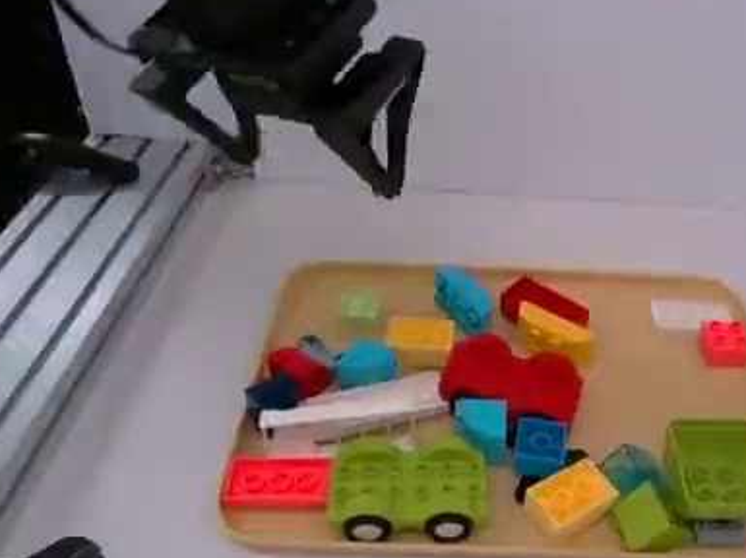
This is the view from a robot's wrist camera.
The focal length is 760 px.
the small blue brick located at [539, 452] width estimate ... 0.03 meters
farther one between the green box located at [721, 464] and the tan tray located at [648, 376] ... the tan tray
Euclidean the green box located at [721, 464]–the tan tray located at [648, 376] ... 0.11 meters
